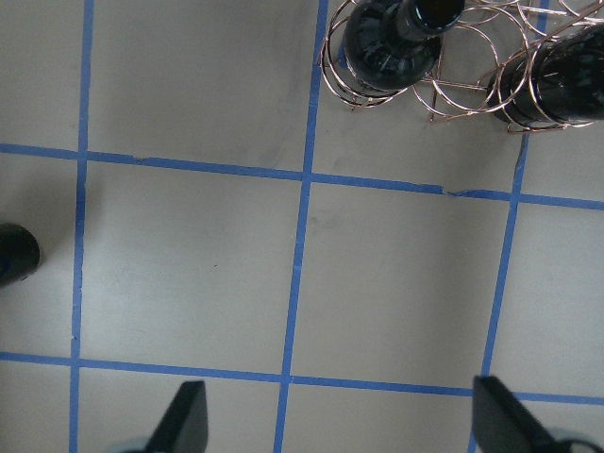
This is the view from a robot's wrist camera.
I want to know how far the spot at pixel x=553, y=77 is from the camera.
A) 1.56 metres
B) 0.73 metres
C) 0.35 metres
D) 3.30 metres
C
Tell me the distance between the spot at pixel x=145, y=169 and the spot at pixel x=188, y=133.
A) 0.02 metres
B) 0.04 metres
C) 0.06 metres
C
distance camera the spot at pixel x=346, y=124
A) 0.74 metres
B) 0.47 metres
B
